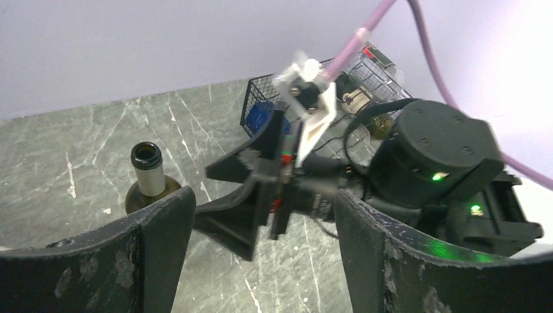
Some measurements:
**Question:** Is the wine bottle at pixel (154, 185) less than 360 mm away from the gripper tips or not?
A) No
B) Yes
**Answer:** B

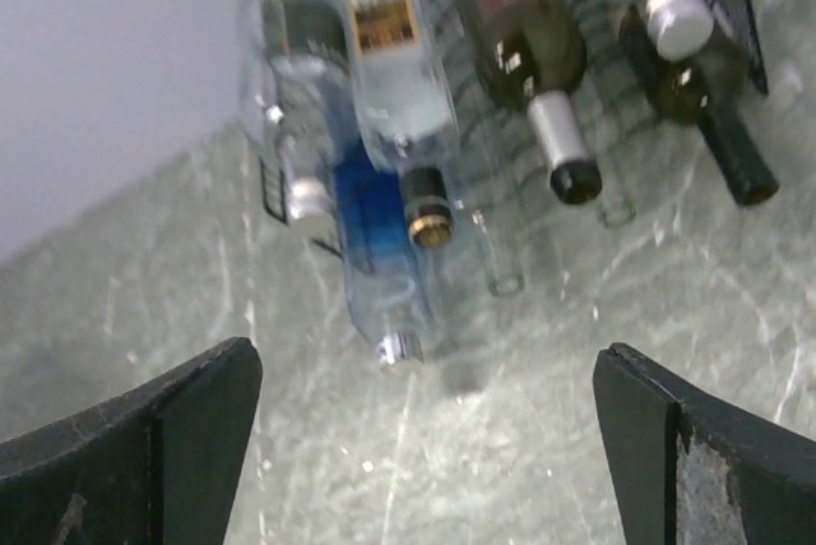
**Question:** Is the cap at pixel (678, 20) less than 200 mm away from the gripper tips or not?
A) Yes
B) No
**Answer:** B

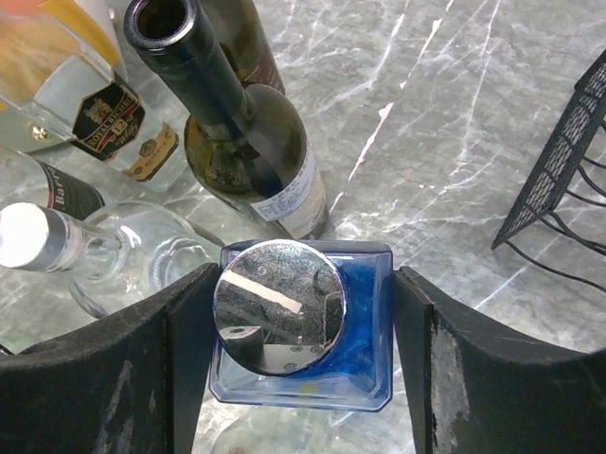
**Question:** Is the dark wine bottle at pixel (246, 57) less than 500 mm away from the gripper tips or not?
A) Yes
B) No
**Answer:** A

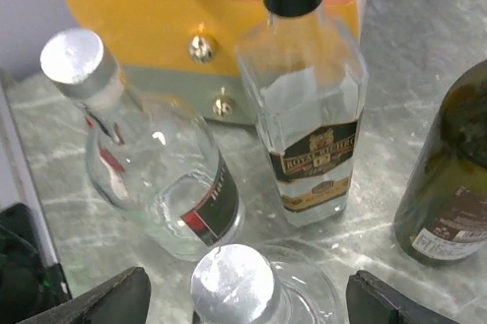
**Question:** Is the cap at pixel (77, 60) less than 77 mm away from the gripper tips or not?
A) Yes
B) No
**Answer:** B

